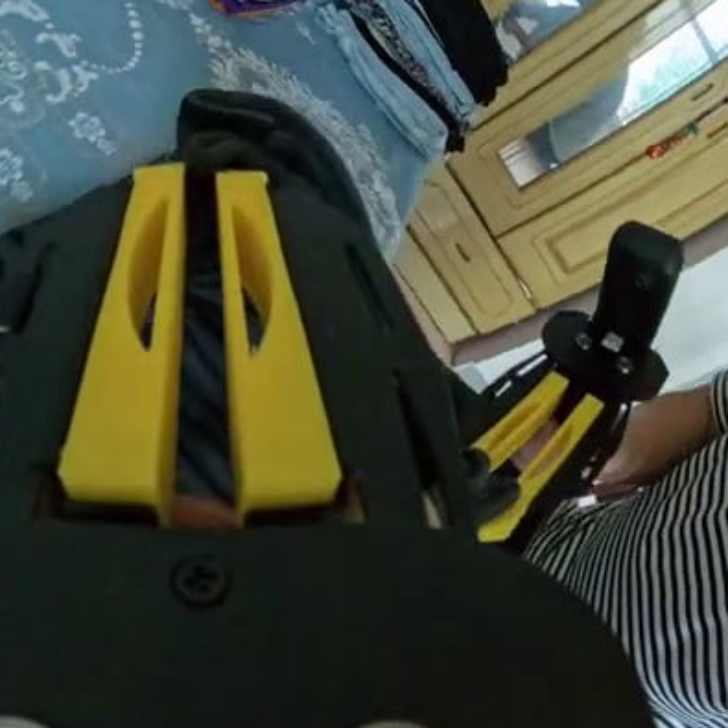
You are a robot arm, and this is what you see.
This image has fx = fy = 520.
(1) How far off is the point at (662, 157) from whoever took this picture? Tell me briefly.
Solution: 1.80 metres.
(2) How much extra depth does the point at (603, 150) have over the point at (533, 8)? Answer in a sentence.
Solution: The gap is 0.30 metres.
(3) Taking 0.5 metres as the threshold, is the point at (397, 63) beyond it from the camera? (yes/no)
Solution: yes
